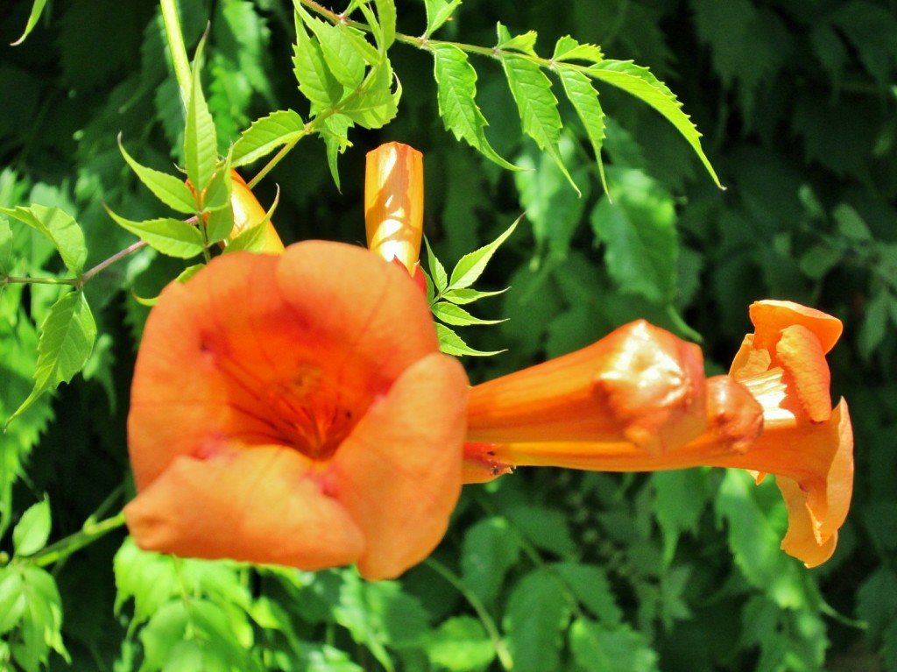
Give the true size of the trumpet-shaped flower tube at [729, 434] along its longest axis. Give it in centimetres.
6.6 centimetres.

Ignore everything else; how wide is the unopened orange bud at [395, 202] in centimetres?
1.2 centimetres.

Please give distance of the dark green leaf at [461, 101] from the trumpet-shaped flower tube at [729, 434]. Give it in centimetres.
11.1 centimetres.

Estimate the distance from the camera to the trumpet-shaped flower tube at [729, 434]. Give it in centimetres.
24.7 centimetres.

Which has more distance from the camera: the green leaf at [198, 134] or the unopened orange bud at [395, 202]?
The unopened orange bud.

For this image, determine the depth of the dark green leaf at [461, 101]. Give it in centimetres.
32.3 centimetres.

